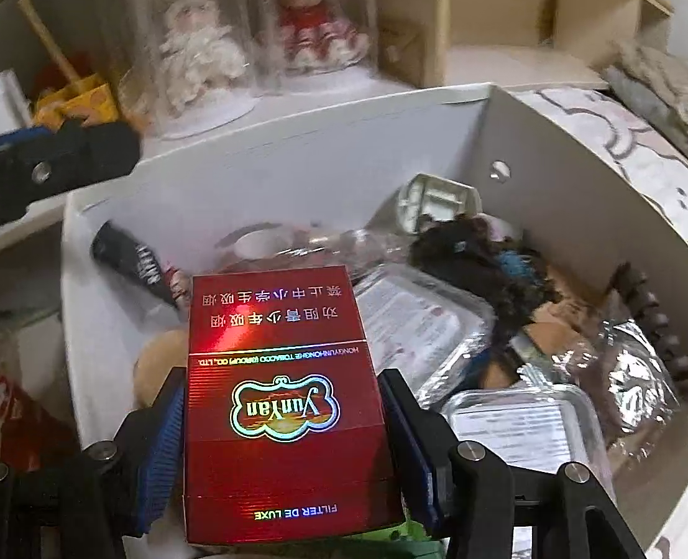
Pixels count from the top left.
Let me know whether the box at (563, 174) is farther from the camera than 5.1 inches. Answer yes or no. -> Yes.
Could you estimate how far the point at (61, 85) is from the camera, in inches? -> 14.4 inches.
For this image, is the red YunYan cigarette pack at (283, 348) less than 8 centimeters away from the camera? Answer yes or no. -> No.
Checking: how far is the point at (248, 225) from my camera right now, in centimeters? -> 23.7 centimeters.
